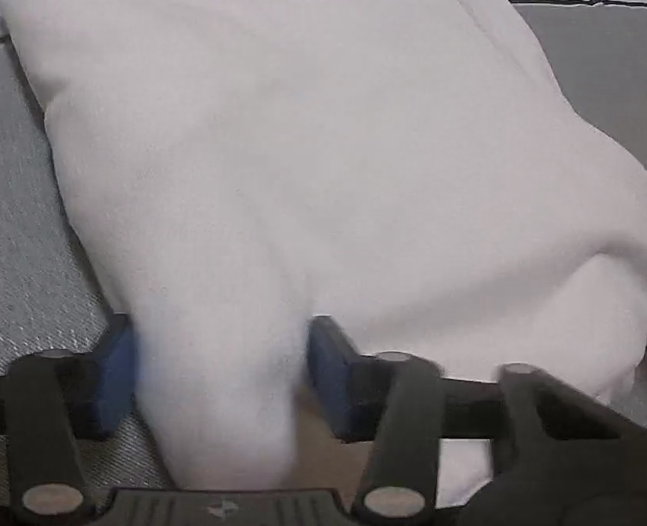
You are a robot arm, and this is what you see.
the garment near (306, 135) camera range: 18.6 cm
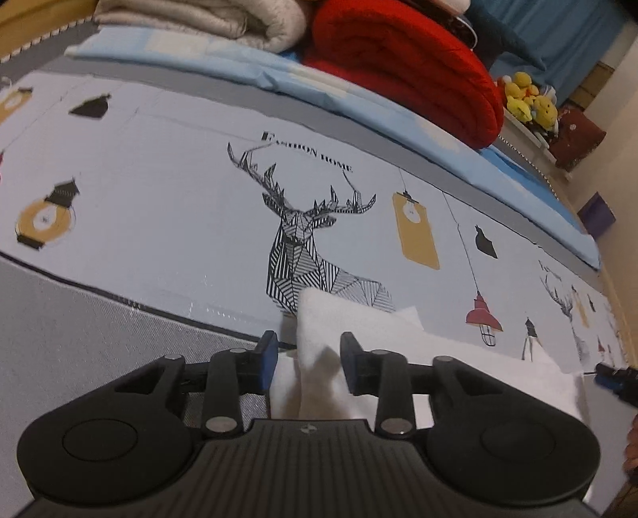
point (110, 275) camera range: 18.0 cm
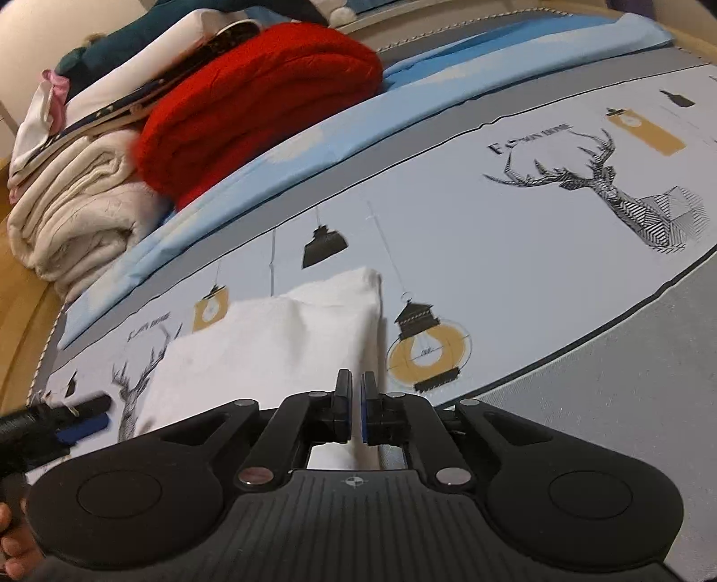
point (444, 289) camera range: 26.6 cm
